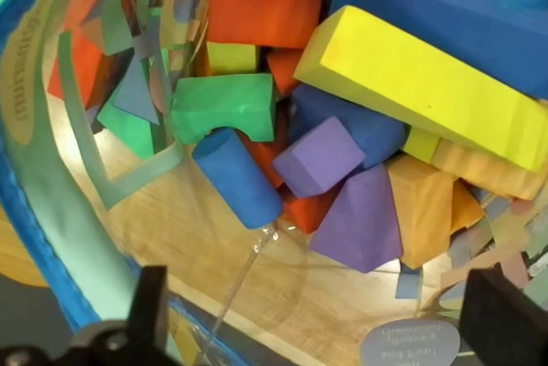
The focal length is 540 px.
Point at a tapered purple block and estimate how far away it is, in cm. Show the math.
Position in the image: (356, 238)
Edges: (345, 265), (391, 189)
Apparent span = √((391 - 345)² + (265 - 189)²) = 89 px
Physical span ≈ 7.0 cm
Distance = focal length × physical span / apparent span = 540 × 7.0 / 89 = 42.5 cm
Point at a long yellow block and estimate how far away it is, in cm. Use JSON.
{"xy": [369, 63], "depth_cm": 31.1}
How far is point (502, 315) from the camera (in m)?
0.138
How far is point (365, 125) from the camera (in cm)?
36.3
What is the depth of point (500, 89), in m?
0.316
